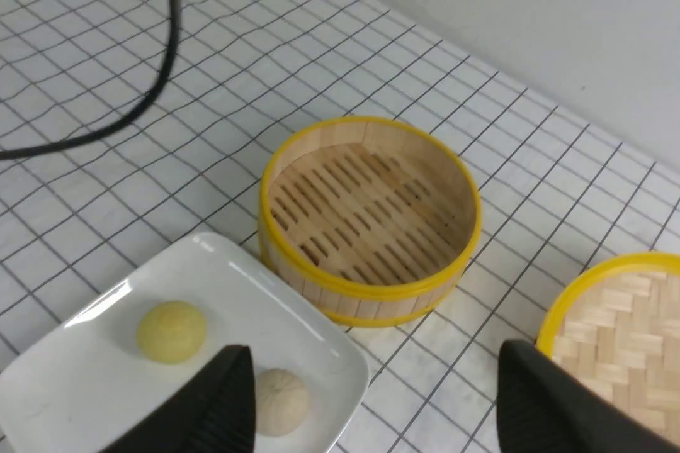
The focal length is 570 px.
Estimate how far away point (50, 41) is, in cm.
73.8
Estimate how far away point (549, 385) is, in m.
0.094
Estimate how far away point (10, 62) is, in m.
0.706
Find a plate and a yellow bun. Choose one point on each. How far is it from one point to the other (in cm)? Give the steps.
Plate: pixel (80, 387), depth ≈ 47.6 cm
Yellow bun: pixel (170, 332), depth ≈ 47.5 cm
Difference across the image ≈ 8.8 cm
Depth difference = 47.6 - 47.5 = 0.1 cm
Distance = sqrt(difference across the image^2 + depth difference^2) = sqrt(8.8^2 + 0.1^2) = 8.8 cm
